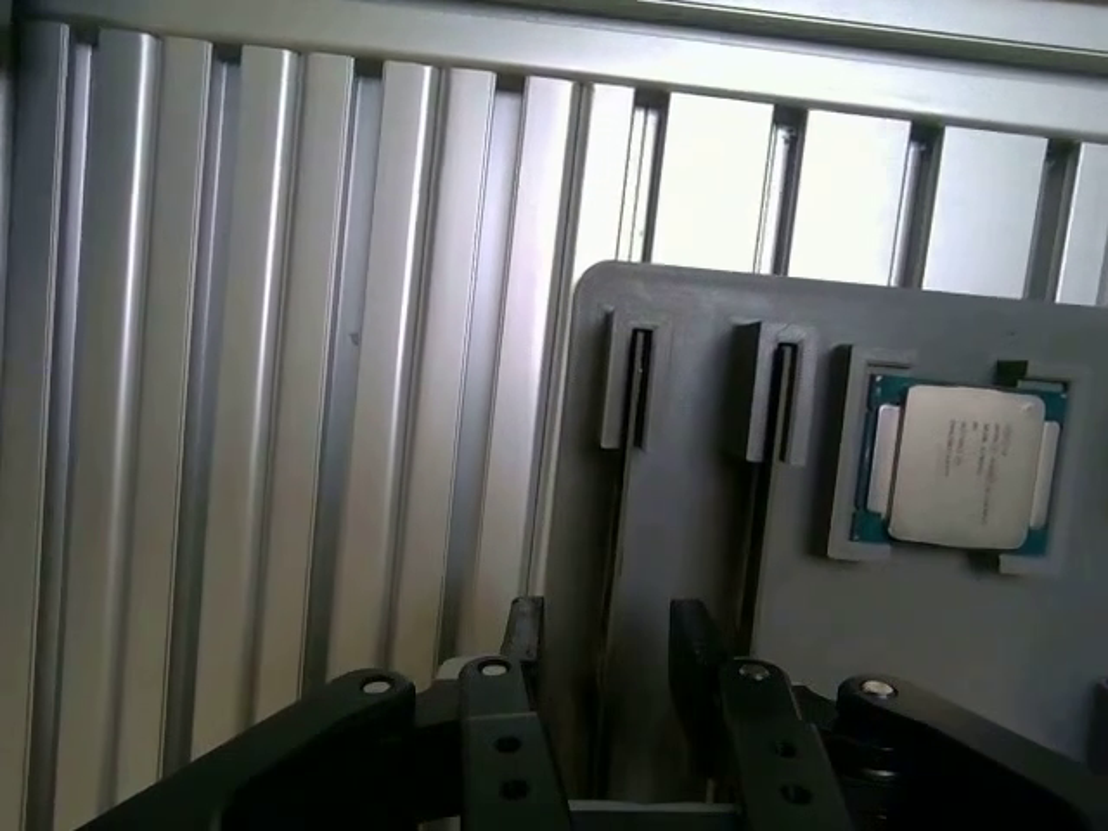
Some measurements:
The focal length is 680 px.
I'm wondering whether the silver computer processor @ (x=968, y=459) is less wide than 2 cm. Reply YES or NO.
NO.
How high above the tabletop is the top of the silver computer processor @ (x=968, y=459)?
It reaches 2.0 cm.
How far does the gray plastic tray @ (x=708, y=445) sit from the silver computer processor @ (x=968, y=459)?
~6.7 cm
